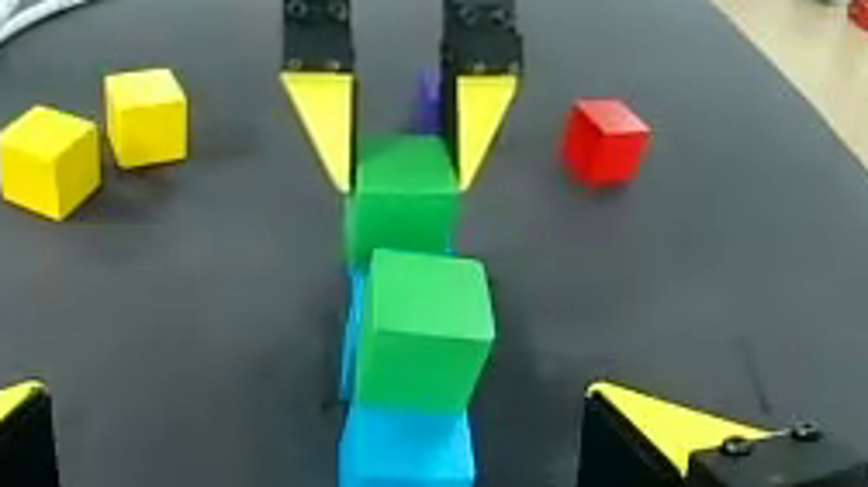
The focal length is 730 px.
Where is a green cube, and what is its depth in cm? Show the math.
Position in the image: (427, 305)
Edges: (418, 408), (435, 257)
Span in the image = √((435 − 418)² + (408 − 257)²) = 152 px
Actual span ≈ 3.9 cm
Distance from the camera = focal length × actual span ÷ span in the image = 730 × 3.9 ÷ 152 = 18.7 cm
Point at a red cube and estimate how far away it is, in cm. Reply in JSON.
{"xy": [603, 146], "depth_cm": 33.2}
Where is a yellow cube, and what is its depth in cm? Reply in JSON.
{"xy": [50, 150], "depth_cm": 25.8}
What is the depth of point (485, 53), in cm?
22.0
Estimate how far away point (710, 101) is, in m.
0.445
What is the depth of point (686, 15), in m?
0.588
